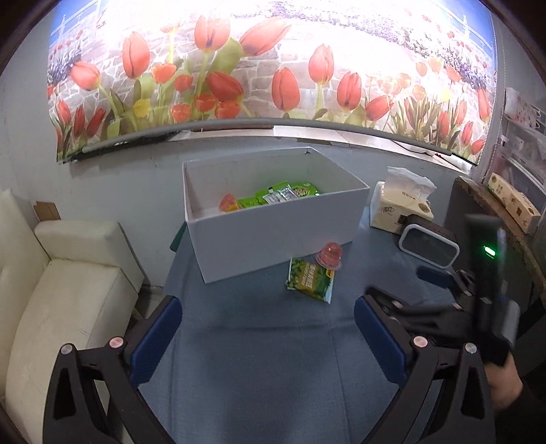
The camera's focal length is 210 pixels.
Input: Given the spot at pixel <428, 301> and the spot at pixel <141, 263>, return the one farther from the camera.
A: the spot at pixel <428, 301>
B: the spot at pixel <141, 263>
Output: B
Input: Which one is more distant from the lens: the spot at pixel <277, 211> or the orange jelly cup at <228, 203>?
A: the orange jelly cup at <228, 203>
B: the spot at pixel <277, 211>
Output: A
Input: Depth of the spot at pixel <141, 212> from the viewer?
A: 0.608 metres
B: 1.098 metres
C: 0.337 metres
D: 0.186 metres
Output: A
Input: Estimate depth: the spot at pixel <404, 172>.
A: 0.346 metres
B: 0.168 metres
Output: A
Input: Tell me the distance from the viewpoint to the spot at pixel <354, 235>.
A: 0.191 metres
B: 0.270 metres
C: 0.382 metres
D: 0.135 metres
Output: C
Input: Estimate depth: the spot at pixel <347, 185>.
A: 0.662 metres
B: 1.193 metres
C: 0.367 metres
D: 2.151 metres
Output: C
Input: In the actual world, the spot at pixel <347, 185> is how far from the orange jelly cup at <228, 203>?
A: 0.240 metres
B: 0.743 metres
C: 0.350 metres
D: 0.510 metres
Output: A
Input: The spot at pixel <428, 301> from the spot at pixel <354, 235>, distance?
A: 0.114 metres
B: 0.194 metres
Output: B
